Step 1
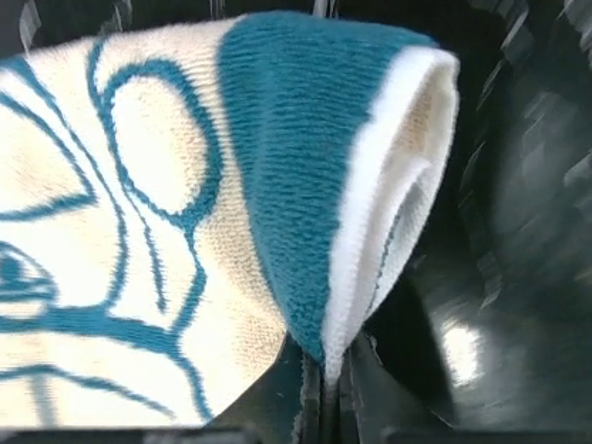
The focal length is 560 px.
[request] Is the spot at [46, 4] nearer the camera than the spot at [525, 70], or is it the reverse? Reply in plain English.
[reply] The spot at [525, 70] sits closer.
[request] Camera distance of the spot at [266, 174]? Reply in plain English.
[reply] Roughly 12.3 cm from the viewpoint.
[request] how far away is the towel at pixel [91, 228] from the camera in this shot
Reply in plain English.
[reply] Approximately 19.0 cm.
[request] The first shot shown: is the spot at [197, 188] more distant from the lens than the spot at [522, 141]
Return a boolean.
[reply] false
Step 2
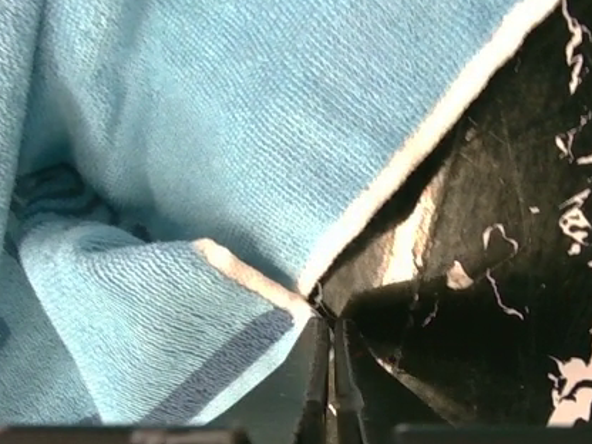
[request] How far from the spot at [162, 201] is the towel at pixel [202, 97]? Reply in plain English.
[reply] Roughly 3.6 cm.
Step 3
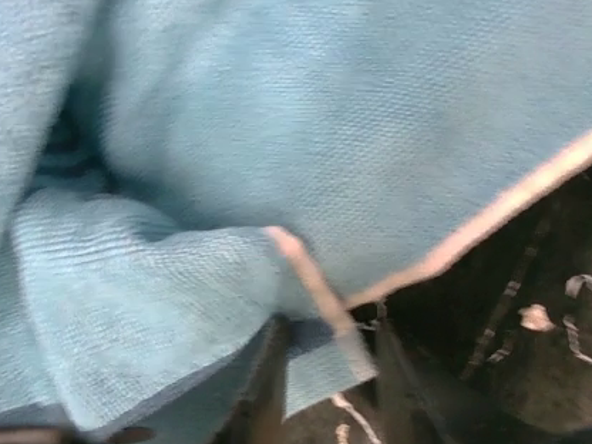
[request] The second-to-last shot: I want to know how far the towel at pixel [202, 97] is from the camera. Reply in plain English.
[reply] Approximately 15.7 cm.
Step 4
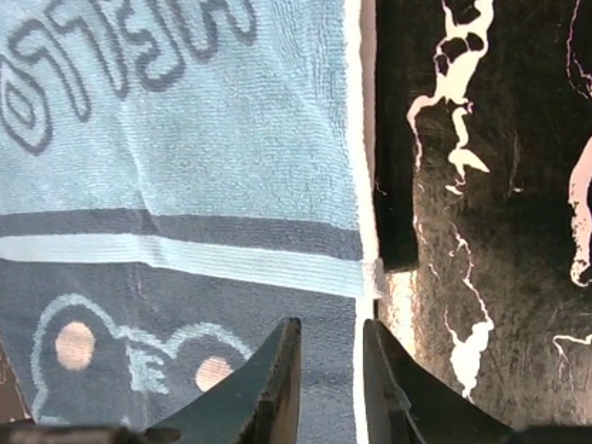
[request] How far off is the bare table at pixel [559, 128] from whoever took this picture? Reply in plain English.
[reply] Roughly 16.4 cm.
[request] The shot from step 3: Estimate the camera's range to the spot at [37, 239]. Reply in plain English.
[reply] Around 14.4 cm.
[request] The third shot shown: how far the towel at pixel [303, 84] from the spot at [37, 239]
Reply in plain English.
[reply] 7.7 cm
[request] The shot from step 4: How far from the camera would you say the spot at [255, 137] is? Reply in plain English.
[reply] 21.9 cm or so.
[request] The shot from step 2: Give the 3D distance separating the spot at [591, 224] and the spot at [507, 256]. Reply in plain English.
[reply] I get 2.0 cm.
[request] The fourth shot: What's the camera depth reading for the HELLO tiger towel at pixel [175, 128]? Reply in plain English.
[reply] It's roughly 24.1 cm from the lens.
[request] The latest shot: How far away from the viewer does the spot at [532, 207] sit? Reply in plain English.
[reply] It's roughly 17.3 cm from the lens.
